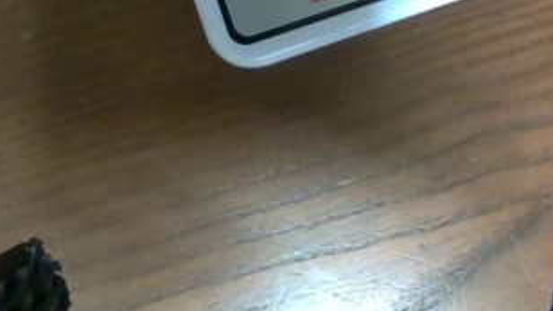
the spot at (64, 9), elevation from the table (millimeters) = 0
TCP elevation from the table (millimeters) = 74
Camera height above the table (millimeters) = 170
